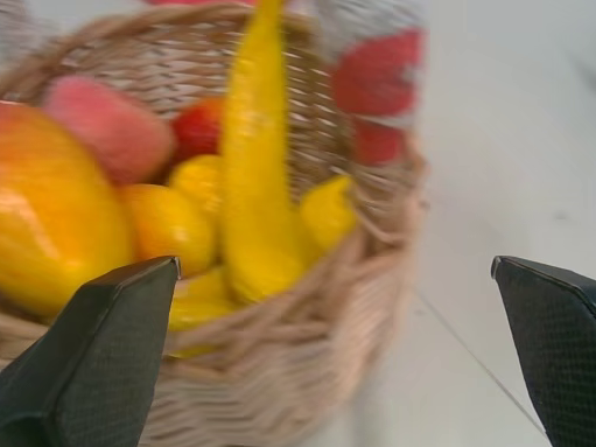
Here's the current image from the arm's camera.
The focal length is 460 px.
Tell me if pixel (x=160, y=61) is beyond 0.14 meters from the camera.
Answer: Yes.
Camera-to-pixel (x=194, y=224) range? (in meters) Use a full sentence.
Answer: The range from the camera to pixel (x=194, y=224) is 0.209 meters.
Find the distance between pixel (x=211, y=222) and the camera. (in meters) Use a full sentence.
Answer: The scene depth at pixel (x=211, y=222) is 0.217 meters.
